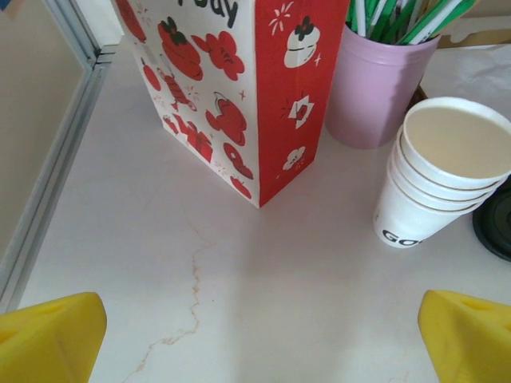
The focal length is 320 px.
<question>hey, could you tell me where the dark round lid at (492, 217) is compared to the gripper's fingertips? i'd like x, y, z in meters, with the camera's axes being x right, y down, z forward.</question>
<answer>(0.265, -0.005, 0.258)</answer>
<question>the fingertips are the origin. camera axes are x right, y down, z forward. where is the pink cup, in meters?</question>
<answer>(0.133, -0.161, 0.253)</answer>
